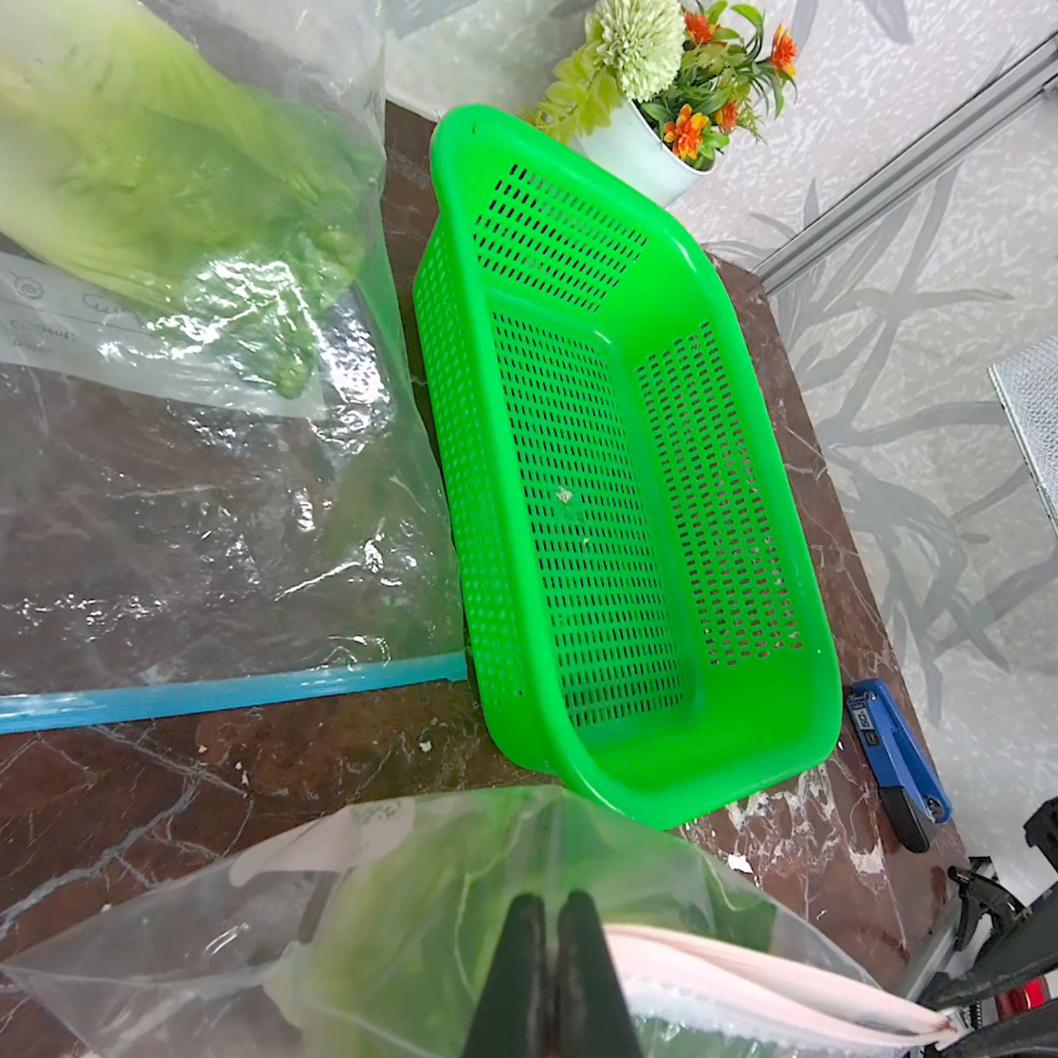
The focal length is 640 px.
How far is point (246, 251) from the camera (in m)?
0.250
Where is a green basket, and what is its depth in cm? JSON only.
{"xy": [644, 610], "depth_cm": 46.3}
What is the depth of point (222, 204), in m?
0.245
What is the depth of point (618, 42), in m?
0.414
